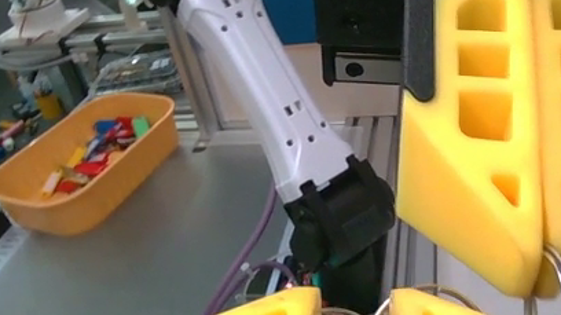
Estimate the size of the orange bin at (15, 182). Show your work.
True size ~ 24.8 cm
Edges: (15, 221), (172, 100)
Size in the image = sqrt((172 - 15)**2 + (221 - 100)**2) = 198 px
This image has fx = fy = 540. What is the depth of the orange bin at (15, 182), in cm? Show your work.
Distance from the camera = focal length * true size / size in the image = 540 * 24.8 / 198 = 67.6 cm
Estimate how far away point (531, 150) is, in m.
0.095
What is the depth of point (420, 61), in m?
0.104
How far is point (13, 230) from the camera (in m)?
0.692
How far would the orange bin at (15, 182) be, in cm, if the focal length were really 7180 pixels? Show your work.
Distance from the camera = focal length * true size / size in the image = 7180 * 24.8 / 198 = 899.3 cm
